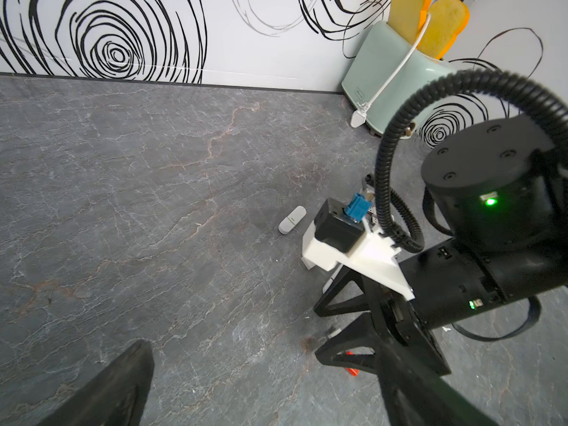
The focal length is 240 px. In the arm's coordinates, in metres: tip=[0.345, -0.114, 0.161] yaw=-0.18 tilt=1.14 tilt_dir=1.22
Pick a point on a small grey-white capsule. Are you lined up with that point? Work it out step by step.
Small grey-white capsule: pixel (291, 219)
Spot straight below the gripper: (203, 381)
Gap right in the image ~ 0.097 m
Gap up in the image ~ 0.183 m
Image right, in the arm's axes = (cos(yaw), sin(yaw)) = (cos(-0.18), sin(-0.18)) = (0.984, -0.179)
Image up, in the arm's axes = (-sin(yaw), cos(yaw)) = (0.179, 0.984)
Move = gap right * image right + gap up * image up = 0.097 * (0.984, -0.179) + 0.183 * (0.179, 0.984) = (0.128, 0.163) m
Goal = tip + move = (0.345, -0.114) + (0.128, 0.163) = (0.473, 0.049) m
Length of the move = sqrt(0.128**2 + 0.163**2) = 0.207 m
Lined up (within 0.02 m)? 0.207 >= 0.02, so no
